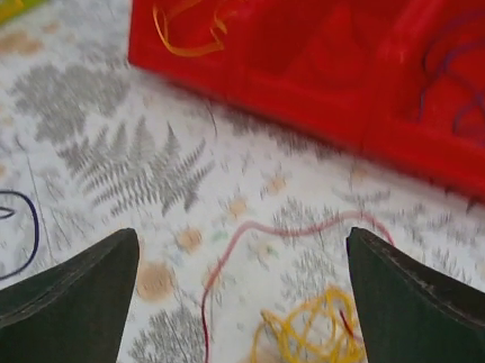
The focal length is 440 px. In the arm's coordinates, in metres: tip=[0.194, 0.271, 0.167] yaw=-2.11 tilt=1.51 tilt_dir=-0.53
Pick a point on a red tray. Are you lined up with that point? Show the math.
Red tray: at (341, 9)
Where the gripper would land if it went straight down: (298, 357)
Gap right in the picture ~ 0.067 m
Gap up in the picture ~ 0.313 m
Picture right, in the arm's axes = (cos(yaw), sin(yaw)) = (cos(-2.11), sin(-2.11)) = (-0.513, -0.858)
Picture up, in the arm's axes = (-sin(yaw), cos(yaw)) = (0.858, -0.513)
Move = gap right * picture right + gap up * picture up = 0.067 * (-0.513, -0.858) + 0.313 * (0.858, -0.513) = (0.234, -0.218) m
New position = tip + move = (0.194, 0.271) + (0.234, -0.218) = (0.428, 0.053) m
Length of the move = sqrt(0.234**2 + (-0.218)**2) = 0.320 m
Lined up (within 0.02 m)? 0.320 >= 0.02, so no
